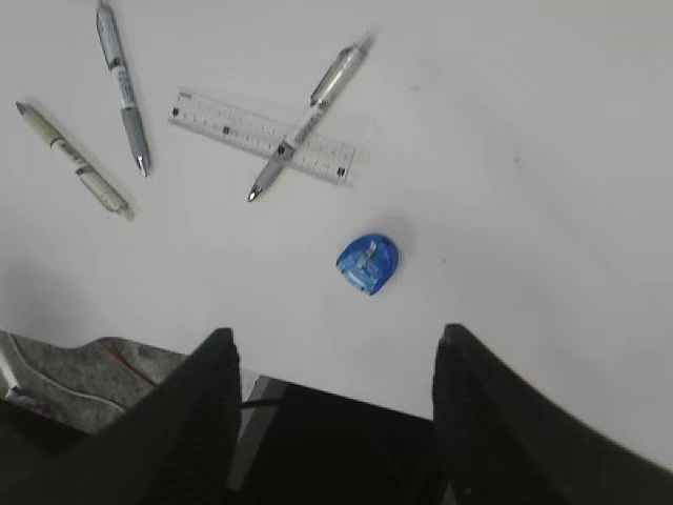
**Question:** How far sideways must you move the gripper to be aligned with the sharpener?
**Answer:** About 0.027 m to the right.

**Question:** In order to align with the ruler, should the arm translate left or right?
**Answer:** Left, judging by the image.

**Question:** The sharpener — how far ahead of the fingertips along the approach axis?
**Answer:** About 0.213 m.

